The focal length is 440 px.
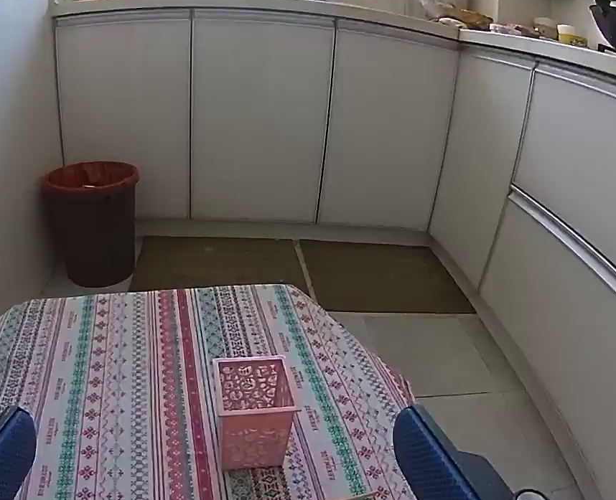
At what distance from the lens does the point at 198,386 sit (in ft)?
1.711

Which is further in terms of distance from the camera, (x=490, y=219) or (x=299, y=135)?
(x=299, y=135)

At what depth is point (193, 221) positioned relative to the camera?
53.65 inches

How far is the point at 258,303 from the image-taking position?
682 millimetres

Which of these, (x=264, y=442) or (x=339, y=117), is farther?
(x=339, y=117)

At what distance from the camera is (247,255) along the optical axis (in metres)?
1.352

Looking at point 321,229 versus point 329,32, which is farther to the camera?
point 321,229

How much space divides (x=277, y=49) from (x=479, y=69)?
0.578 metres

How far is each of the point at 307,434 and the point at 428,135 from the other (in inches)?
43.53

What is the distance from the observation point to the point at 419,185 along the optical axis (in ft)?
4.670

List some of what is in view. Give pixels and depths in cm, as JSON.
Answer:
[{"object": "pink holder", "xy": [255, 414], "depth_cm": 37.6}, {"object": "bench", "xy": [88, 366], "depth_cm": 51.4}]

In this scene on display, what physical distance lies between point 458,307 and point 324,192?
54.0 cm

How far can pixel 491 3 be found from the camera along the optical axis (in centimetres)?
141.1

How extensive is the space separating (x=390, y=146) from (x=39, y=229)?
105.0 cm

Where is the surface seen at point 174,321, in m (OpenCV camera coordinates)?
(-0.193, 0.104, 0.615)

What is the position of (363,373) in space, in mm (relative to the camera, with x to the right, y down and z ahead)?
(80, 166, 588)

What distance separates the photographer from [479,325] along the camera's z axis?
1195 millimetres

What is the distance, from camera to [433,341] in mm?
1104
